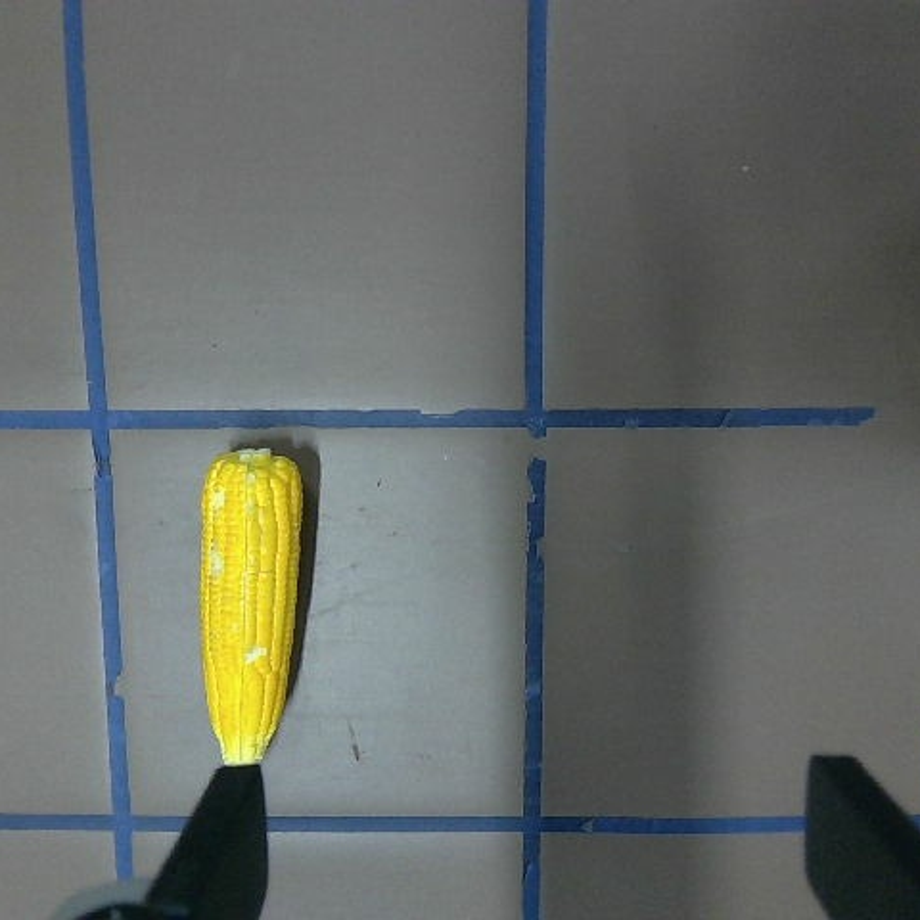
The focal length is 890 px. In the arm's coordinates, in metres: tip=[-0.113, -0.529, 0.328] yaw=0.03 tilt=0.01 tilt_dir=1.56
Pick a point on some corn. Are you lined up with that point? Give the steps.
Corn: at (252, 489)
Spot straight below the gripper: (486, 508)
Offset right in the image ≈ -0.118 m
Offset up in the image ≈ 0.018 m
Image right, in the arm's axes = (cos(yaw), sin(yaw)) = (cos(0.03), sin(0.03)) = (1.000, 0.030)
Image up, in the arm's axes = (-sin(yaw), cos(yaw)) = (-0.030, 1.000)
Move = offset right * image right + offset up * image up = -0.118 * (1.000, 0.030) + 0.018 * (-0.030, 1.000) = (-0.119, 0.014) m
New position = tip + move = (-0.113, -0.529) + (-0.119, 0.014) = (-0.232, -0.515) m
Distance to move = sqrt((-0.119)^2 + 0.014^2) = 0.120 m
Lined up (within 0.02 m)? 0.120 >= 0.02, so no
